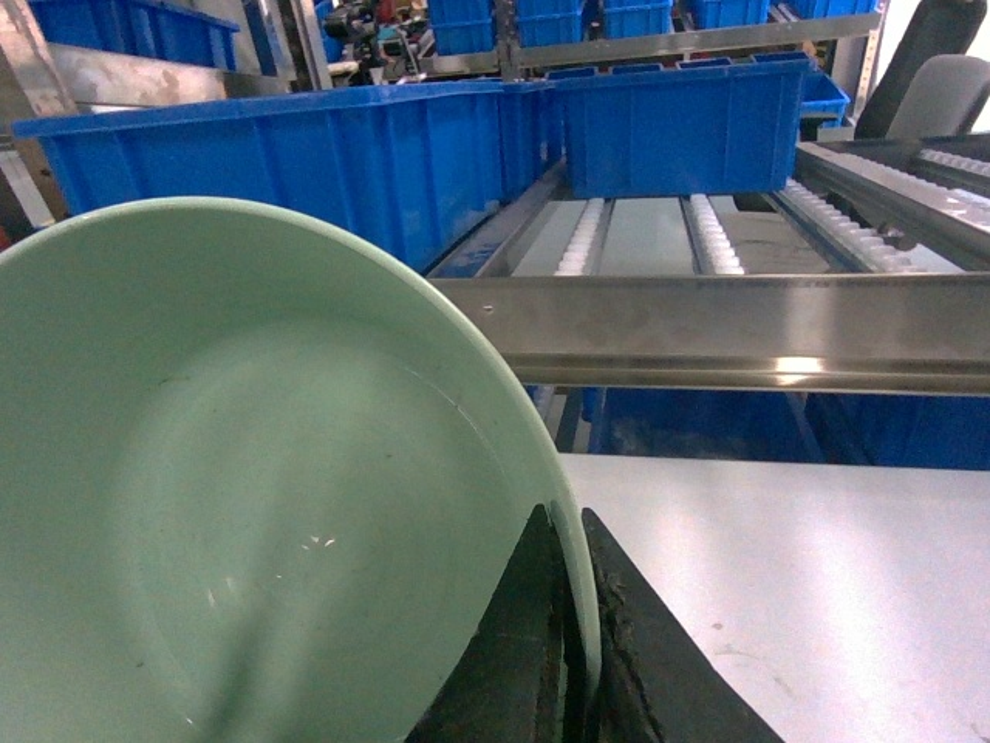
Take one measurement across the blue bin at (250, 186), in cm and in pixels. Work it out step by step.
Physical size ≈ 50.4 cm
Edges: (66, 198), (500, 172)
Size in the image = √((500 - 66)² + (198 - 172)²) = 435 px
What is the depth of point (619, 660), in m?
0.069
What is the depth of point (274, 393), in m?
0.124
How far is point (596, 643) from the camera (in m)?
0.076
